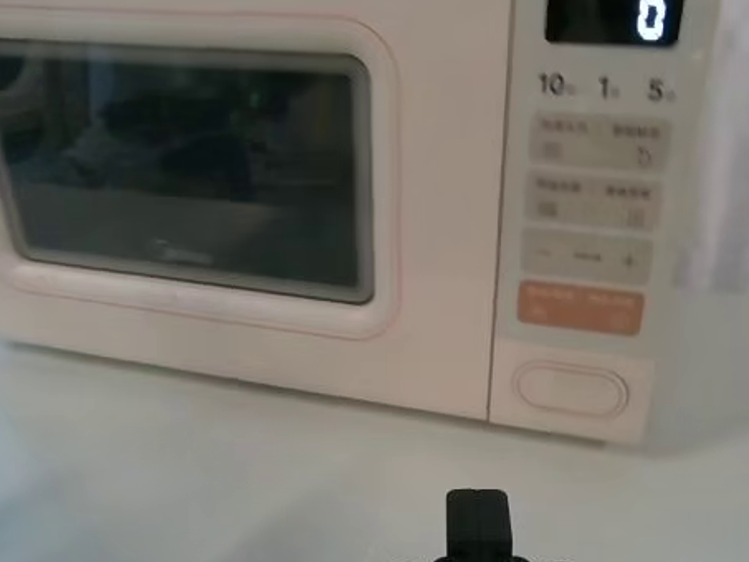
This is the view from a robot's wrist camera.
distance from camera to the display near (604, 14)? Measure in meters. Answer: about 0.254 m
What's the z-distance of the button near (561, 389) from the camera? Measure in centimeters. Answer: about 32.7 cm
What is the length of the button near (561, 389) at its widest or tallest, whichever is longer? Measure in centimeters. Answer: about 5.6 cm
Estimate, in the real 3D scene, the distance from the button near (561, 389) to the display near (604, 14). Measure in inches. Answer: about 6.9 in
